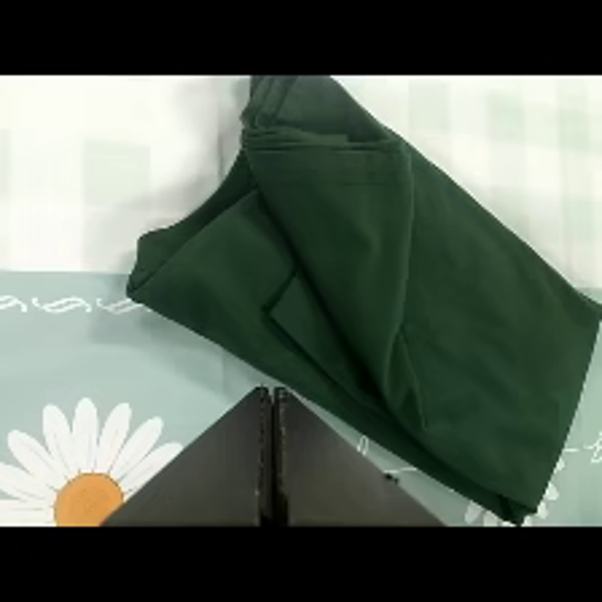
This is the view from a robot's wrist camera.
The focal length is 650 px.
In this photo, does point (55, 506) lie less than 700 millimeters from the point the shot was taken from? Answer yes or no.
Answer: Yes.
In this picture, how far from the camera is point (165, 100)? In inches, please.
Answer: 15.7 inches.
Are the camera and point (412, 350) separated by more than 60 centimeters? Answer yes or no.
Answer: No.
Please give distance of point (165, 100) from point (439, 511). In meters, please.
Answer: 0.335 meters.
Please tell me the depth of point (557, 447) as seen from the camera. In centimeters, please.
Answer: 48.1 centimeters.
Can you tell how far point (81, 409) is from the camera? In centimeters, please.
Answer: 36.1 centimeters.
